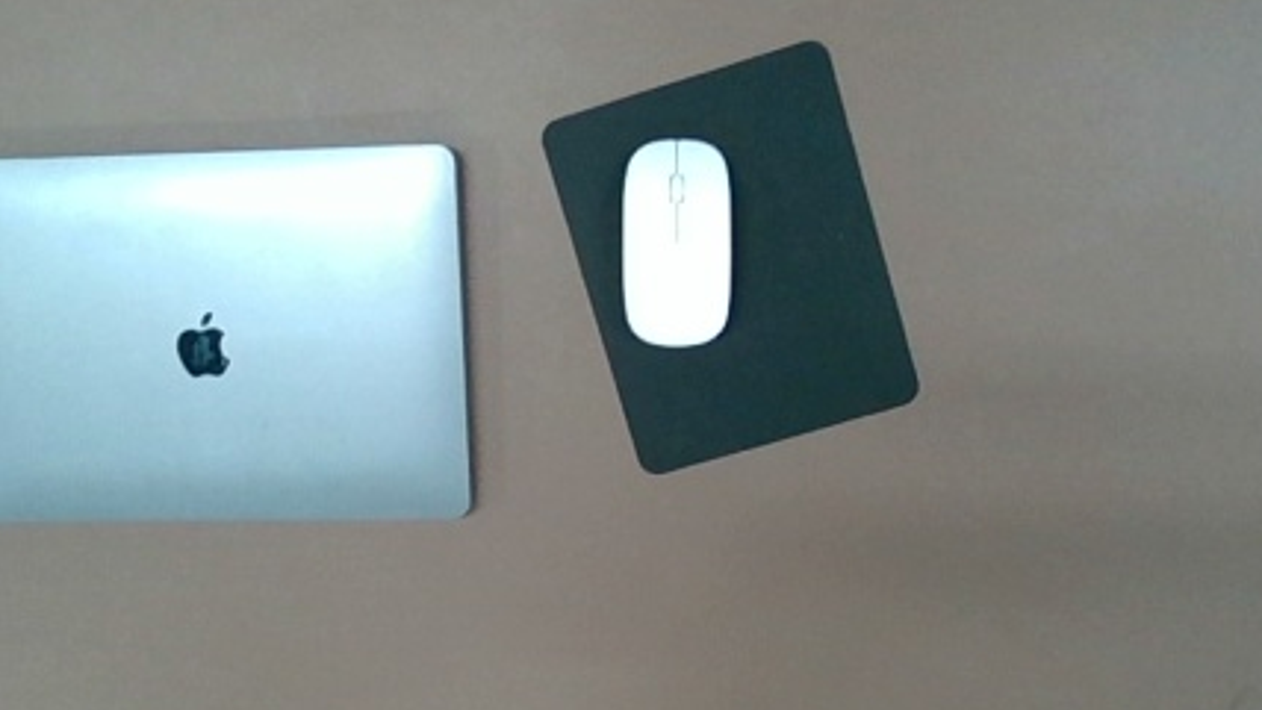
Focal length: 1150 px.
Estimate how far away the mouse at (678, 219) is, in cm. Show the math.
Physical span: about 11.2 cm
Edge pixels: (678, 139), (678, 346)
Span in pixels = 346 - 139 = 207 px
Depth = focal length * physical span / span in pixels = 1150 * 11.2 / 207 = 62.2 cm
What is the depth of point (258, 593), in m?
0.684
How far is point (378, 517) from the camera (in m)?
0.666
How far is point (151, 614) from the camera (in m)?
0.689
